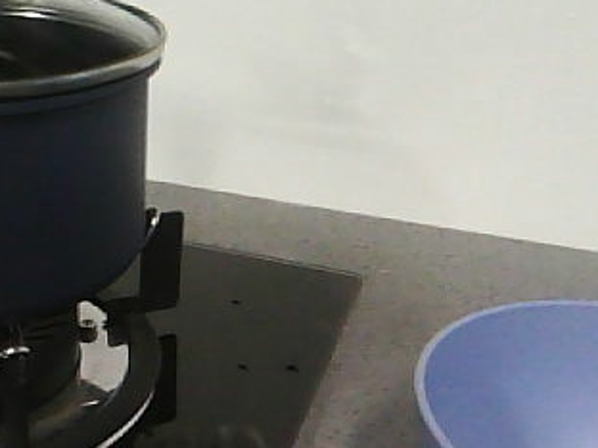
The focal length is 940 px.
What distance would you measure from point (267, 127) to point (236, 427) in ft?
0.922

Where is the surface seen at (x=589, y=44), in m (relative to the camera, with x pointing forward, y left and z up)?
(0.572, -0.168, 0.104)

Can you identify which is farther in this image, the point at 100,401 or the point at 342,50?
the point at 342,50

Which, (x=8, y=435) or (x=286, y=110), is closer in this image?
(x=8, y=435)

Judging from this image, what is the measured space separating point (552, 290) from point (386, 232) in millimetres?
108

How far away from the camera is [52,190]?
0.306m

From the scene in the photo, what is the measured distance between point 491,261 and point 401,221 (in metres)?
0.078

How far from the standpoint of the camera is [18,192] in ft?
0.972

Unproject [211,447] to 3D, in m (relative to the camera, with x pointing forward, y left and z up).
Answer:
(0.108, 0.010, -0.026)

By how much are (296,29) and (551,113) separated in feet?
0.537

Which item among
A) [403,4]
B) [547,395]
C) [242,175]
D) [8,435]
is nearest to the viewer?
[8,435]

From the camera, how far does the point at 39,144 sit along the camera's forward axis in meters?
0.295

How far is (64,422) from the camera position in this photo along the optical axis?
35.9cm

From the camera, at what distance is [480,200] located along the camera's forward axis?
0.616 metres

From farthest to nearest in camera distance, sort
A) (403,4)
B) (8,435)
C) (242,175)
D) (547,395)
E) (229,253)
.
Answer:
(242,175)
(403,4)
(229,253)
(547,395)
(8,435)

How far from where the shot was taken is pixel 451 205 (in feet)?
2.035

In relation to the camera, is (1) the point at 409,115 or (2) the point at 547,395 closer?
(2) the point at 547,395

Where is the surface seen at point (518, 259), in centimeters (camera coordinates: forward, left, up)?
(57.0, -12.9, -2.1)

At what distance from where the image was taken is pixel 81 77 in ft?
0.976

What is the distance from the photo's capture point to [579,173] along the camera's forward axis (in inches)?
23.62

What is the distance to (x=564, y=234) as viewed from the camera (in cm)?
61.6

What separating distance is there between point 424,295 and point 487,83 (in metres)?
0.151

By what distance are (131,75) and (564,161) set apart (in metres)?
0.353
